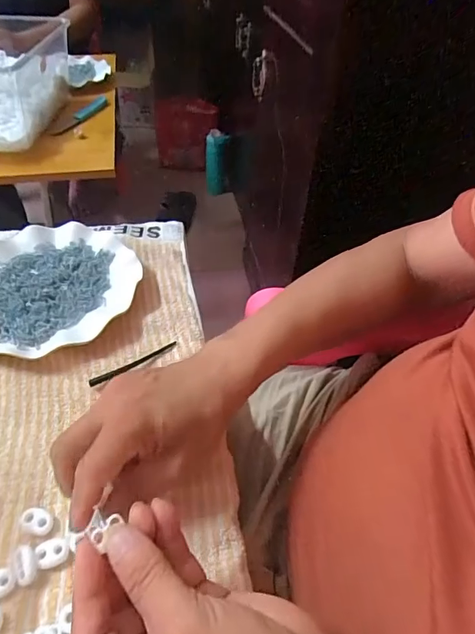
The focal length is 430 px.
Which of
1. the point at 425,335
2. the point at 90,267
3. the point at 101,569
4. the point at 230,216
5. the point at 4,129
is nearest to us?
the point at 101,569

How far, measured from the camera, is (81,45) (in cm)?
129.0

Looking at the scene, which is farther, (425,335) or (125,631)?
(425,335)

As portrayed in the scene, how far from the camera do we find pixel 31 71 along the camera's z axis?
70.6 centimetres

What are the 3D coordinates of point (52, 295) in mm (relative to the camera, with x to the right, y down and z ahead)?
(-188, -23, 428)

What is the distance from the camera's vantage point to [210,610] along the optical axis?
0.680 feet

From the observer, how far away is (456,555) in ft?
0.781

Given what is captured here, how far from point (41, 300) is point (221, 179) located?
109.3 centimetres

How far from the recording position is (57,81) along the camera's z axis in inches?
29.42

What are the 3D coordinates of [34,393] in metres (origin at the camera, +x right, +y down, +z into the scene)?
(-0.173, 0.063, 0.368)

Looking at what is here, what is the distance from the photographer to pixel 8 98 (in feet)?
2.174

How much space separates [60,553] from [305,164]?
0.856 m

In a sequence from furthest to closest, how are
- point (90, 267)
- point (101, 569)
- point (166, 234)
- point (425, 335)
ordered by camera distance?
1. point (166, 234)
2. point (90, 267)
3. point (425, 335)
4. point (101, 569)

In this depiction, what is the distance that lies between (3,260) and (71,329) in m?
0.126

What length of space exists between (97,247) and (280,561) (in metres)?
0.347

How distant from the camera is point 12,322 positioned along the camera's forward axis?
395 millimetres

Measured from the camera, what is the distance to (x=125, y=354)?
1.307 ft

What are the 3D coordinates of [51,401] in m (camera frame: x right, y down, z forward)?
(-0.158, 0.069, 0.366)

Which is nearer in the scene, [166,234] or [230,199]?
[166,234]

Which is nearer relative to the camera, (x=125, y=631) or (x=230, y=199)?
(x=125, y=631)

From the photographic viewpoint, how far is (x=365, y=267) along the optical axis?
0.395 metres

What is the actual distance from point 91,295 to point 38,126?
389 mm

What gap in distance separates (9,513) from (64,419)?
0.073m
